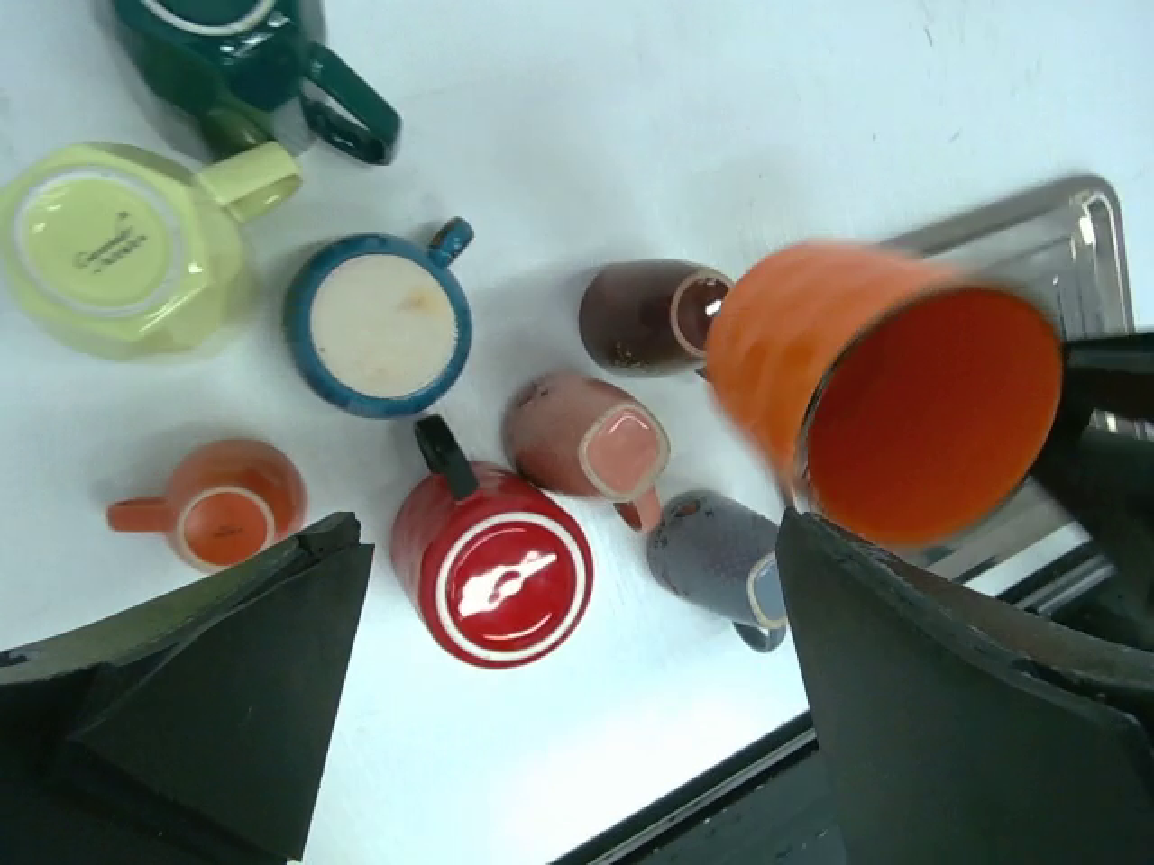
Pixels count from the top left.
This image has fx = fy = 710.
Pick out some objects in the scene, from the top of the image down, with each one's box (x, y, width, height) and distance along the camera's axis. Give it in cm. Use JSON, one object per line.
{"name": "dark green mug", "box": [112, 0, 288, 164], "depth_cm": 24.5}
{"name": "yellow-green mug", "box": [0, 142, 301, 217], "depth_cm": 22.8}
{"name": "metal tray", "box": [889, 175, 243, 407], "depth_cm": 53.5}
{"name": "blue mug", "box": [283, 218, 191, 200], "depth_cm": 30.5}
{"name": "brown mug", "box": [579, 260, 155, 115], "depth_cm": 35.3}
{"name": "brown mug", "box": [503, 371, 166, 161], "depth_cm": 33.0}
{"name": "red mug", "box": [389, 416, 204, 253], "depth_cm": 31.3}
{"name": "gray mug", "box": [647, 490, 141, 162], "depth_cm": 39.1}

